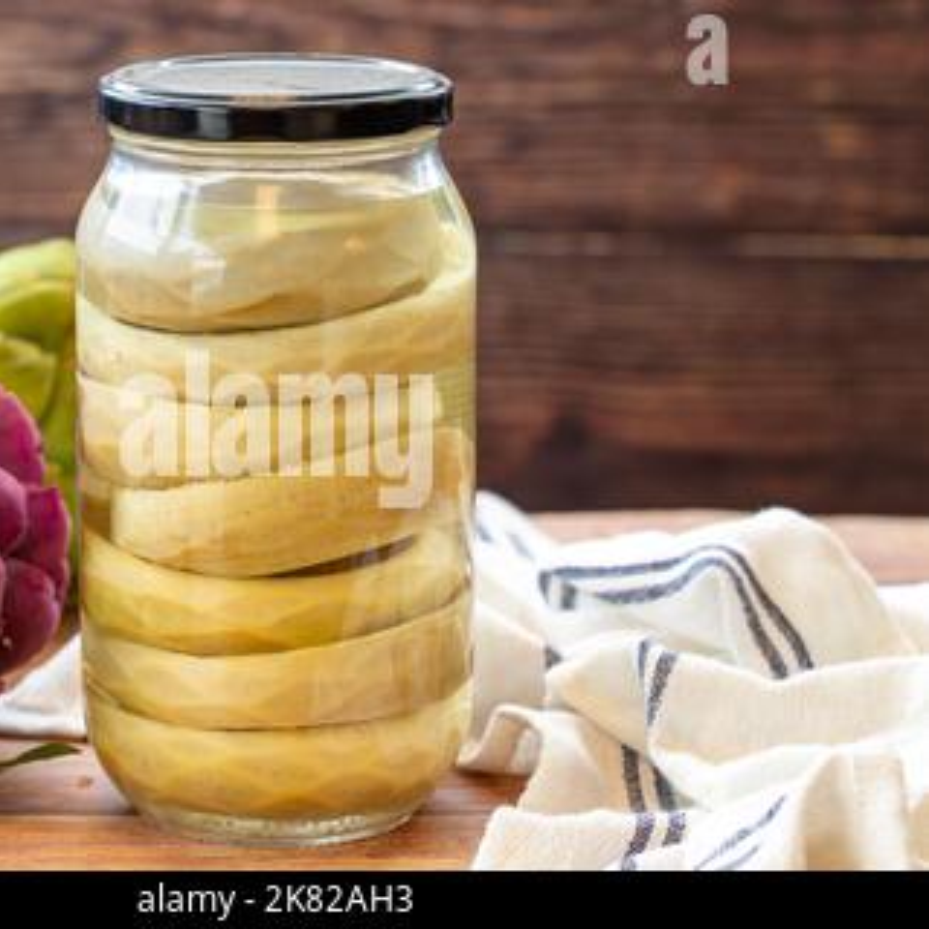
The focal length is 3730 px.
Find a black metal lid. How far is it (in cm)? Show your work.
Pixel: (274, 97)
Opposite edges: (100, 97), (451, 97)
Span in the image = 451 − 100 = 351 px
Actual span ≈ 7.8 cm
Distance from the camera = focal length × actual span ÷ span in the image = 3730 × 7.8 ÷ 351 = 82.9 cm
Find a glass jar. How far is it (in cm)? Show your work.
Pixel: (274, 445)
Opposite edges: (274, 56), (274, 840)
Span in the image = 840 − 56 = 784 px
Actual span ≈ 17.7 cm
Distance from the camera = focal length × actual span ÷ span in the image = 3730 × 17.7 ÷ 784 = 84.2 cm
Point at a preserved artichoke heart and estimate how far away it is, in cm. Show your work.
Pixel: (297, 346)
Opposite edges: (79, 364), (471, 317)
Span in the image = √((471 − 79)² + (364 − 317)²) = 395 px
Actual span ≈ 8.9 cm
Distance from the camera = focal length × actual span ÷ span in the image = 3730 × 8.9 ÷ 395 = 84.0 cm
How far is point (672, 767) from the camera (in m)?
0.882
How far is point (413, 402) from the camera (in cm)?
84.3
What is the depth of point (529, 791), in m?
0.879
